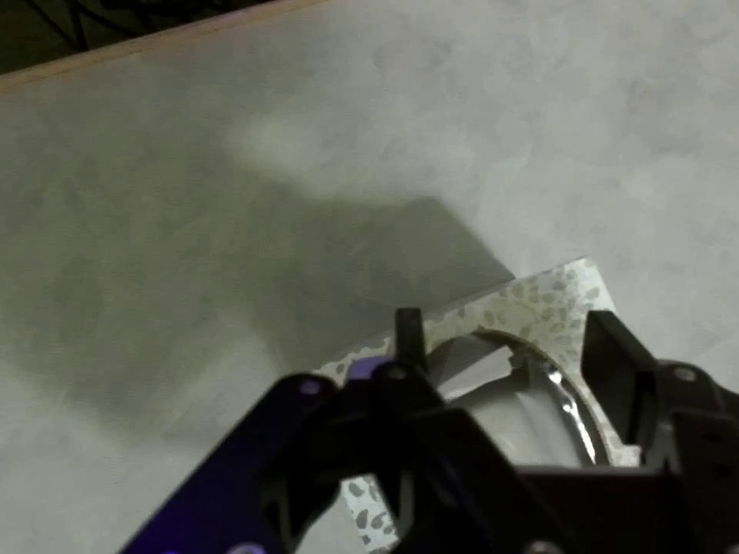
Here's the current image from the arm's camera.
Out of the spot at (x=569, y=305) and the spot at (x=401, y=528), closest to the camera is the spot at (x=401, y=528).
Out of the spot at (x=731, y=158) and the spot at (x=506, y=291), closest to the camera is the spot at (x=506, y=291).
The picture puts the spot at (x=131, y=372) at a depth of 340 mm.
